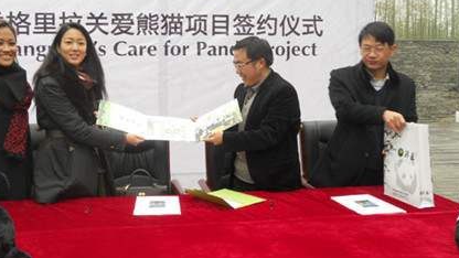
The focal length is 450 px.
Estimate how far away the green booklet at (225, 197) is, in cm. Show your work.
Endpoints: (185, 189), (266, 200)
Physical size ≈ 31.1 cm
Size in the image = √((266 − 185)² + (200 − 189)²) = 82 px
Depth = focal length × physical size / size in the image = 450 × 31.1 / 82 = 170.7 cm
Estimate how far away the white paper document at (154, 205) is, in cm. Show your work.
Endpoints: (134, 206), (180, 205)
Physical size ≈ 17.1 cm
Size in the image = √((180 − 134)² + (206 − 205)²) = 46 px
Depth = focal length × physical size / size in the image = 450 × 17.1 / 46 = 167.3 cm
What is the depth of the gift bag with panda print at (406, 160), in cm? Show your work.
Endpoints: (408, 122), (415, 207)
Physical size ≈ 31.1 cm
Size in the image = √((415 − 408)² + (207 − 122)²) = 85 px
Depth = focal length × physical size / size in the image = 450 × 31.1 / 85 = 164.6 cm
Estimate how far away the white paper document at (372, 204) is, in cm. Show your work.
Endpoints: (330, 197), (406, 212)
Physical size ≈ 28.7 cm
Size in the image = √((406 − 330)² + (212 − 197)²) = 77 px
Depth = focal length × physical size / size in the image = 450 × 28.7 / 77 = 167.7 cm
